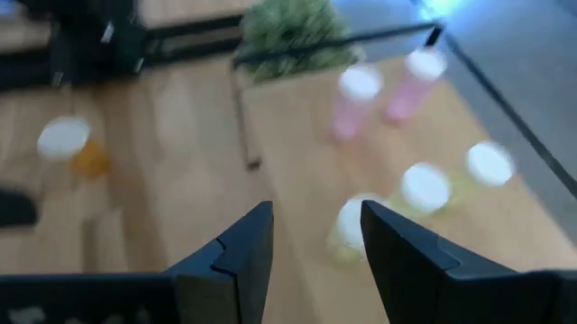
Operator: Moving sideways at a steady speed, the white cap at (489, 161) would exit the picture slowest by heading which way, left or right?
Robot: left
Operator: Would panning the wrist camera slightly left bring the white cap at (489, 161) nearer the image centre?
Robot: no
